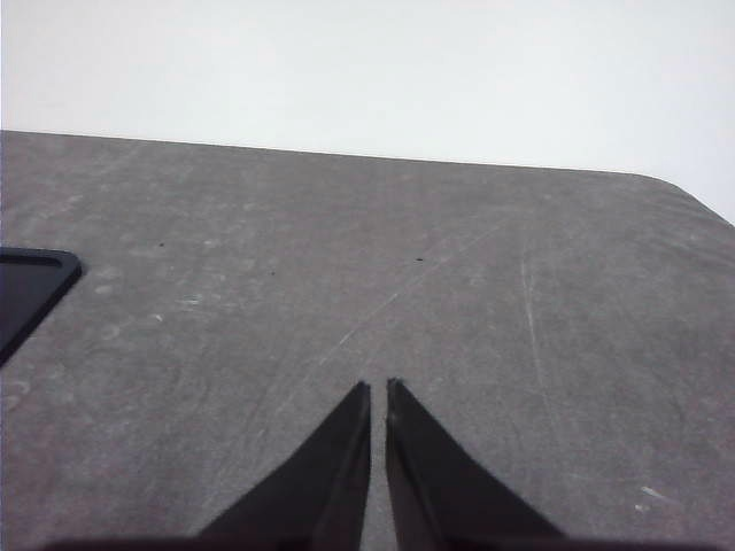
Is the tray @ <29, 287> at less than 200 millimetres from the camera? Reply YES or NO. Answer: NO
Give an estimate of the distance between the tray @ <29, 287> and the surface at <464, 136>. A rough figure will do. Reply in plain English. Answer: Estimated: 523 millimetres.
Tell me how far into the scene the surface at <376, 524> sits, measured from the camera. A rough figure will do. Reply in plain English. Answer: It's 241 millimetres away.
If I'm looking through this camera, how far away is the surface at <617, 260>? A rough figure will do. Reply in plain English. Answer: The camera is 503 millimetres from the surface at <617, 260>.
the camera and the surface at <187, 193> more than 1000 millimetres apart? Reply YES or NO. Answer: NO
Of the two, the surface at <679, 534> and the surface at <464, 136>, which is closest to the camera? Reply in plain English. Answer: The surface at <679, 534> is closer.
Please report how much more distance separates the camera from the surface at <690, 202> than from the surface at <294, 379>. A rough figure will do. Reply in plain English. Answer: The surface at <690, 202> is farther by 344 millimetres.
